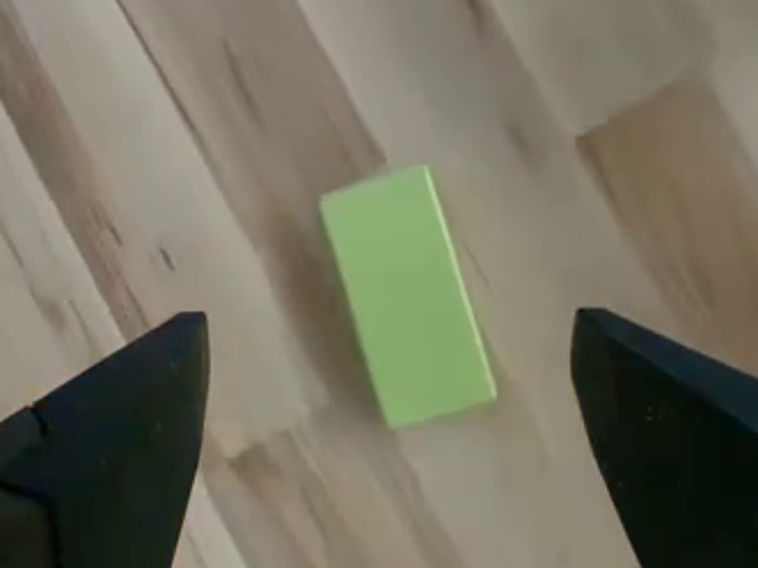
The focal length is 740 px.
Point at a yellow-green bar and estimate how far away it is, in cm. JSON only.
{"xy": [406, 301], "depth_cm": 18.6}
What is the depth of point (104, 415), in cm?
7.3
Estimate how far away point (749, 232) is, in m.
0.191
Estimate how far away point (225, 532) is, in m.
0.206
